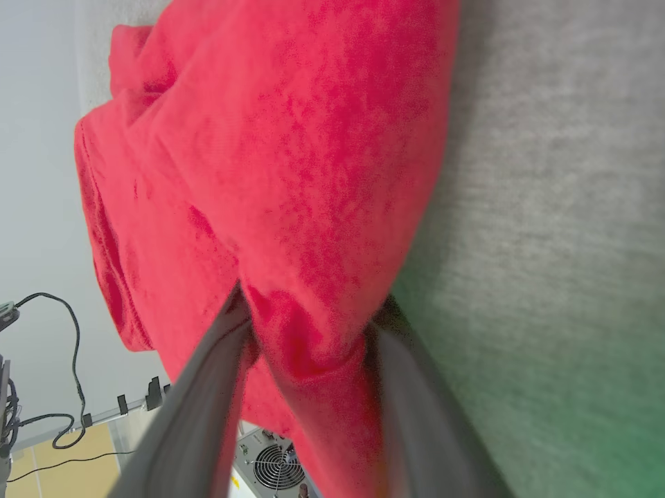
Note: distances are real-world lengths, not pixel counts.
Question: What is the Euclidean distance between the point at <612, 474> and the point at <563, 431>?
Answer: Roughly 1.1 centimeters.

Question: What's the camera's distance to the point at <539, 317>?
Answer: Its depth is about 7.2 centimeters.

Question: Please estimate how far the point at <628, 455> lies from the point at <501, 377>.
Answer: Roughly 2.6 centimeters in a straight line.

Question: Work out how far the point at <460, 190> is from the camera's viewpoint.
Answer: Close to 7.5 centimeters.

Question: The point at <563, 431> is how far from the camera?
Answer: Depth: 7.5 centimeters.

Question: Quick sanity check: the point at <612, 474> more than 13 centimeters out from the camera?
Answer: No.

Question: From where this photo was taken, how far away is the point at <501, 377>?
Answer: Close to 8.2 centimeters.

